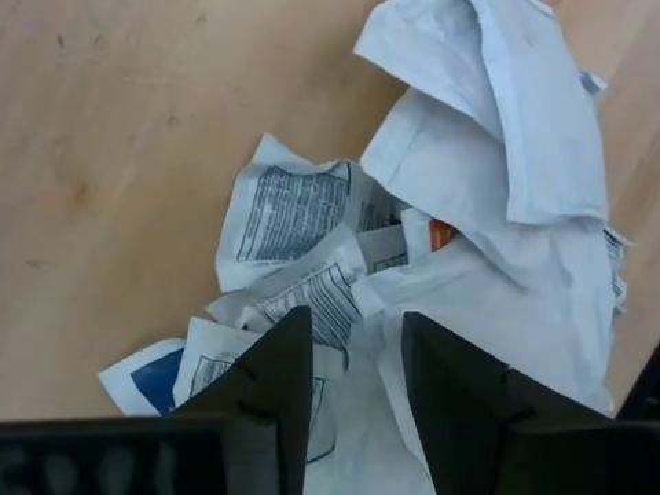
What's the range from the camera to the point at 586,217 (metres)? Approx. 0.124 m.
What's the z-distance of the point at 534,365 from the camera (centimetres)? Approx. 11.6 cm.
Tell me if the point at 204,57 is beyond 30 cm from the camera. No.
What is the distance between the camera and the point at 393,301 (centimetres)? Approx. 11.3 cm.
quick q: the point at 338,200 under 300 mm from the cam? Yes.
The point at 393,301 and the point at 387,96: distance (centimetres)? Approx. 6.5 cm.
